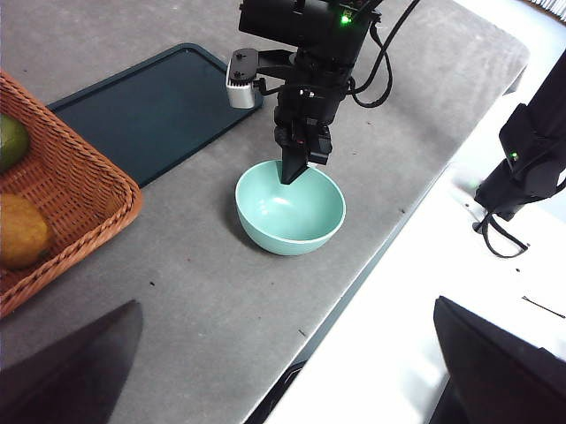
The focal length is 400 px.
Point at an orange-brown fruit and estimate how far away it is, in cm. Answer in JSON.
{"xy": [20, 231], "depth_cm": 34.8}
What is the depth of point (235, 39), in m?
0.659
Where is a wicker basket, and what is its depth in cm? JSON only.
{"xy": [80, 199], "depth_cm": 42.2}
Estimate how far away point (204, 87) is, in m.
0.574
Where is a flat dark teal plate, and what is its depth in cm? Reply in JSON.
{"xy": [158, 105], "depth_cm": 53.5}
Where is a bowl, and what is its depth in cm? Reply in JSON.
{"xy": [290, 208], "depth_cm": 48.3}
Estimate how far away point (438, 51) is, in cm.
77.2
